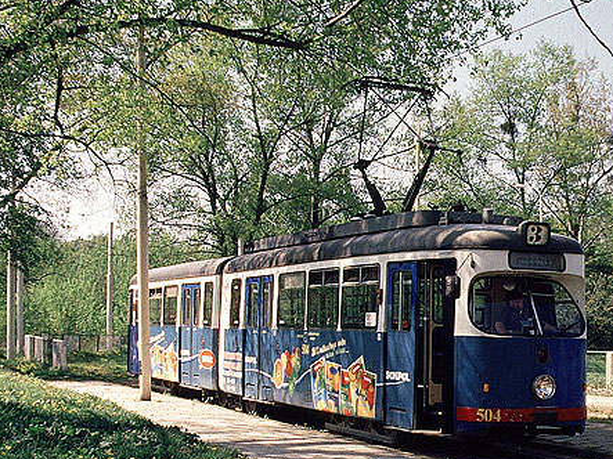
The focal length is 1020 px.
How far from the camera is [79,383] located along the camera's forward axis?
32281 mm

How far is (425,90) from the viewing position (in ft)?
58.8

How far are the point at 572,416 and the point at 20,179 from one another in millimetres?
17640

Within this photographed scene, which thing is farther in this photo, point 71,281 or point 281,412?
point 71,281

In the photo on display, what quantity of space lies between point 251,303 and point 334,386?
15.4ft

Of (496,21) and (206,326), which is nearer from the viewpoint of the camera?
(496,21)

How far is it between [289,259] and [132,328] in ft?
43.0

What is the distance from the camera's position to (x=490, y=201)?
159ft

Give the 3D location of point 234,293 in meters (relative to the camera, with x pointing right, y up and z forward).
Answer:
(-1.59, -1.43, 22.73)

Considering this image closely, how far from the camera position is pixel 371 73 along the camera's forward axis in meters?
18.1

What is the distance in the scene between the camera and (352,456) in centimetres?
1443

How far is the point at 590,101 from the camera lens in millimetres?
49222

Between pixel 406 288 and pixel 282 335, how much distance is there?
5.07m

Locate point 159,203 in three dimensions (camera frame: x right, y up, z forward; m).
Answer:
(-6.08, 1.03, 43.23)

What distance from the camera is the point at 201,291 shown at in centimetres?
2516

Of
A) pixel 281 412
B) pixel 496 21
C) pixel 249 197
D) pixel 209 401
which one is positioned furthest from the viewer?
pixel 249 197

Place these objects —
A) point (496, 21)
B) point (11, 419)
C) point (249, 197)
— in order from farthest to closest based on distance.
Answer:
point (249, 197) > point (496, 21) > point (11, 419)

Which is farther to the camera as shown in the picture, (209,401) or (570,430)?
(209,401)

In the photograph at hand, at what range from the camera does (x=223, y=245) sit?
1644 inches

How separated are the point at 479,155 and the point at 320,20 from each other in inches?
1374

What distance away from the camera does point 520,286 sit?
14.7 metres

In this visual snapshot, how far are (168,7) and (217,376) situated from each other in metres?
10.8

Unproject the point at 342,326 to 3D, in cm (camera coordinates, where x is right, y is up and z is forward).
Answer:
(61, -164, 1708)
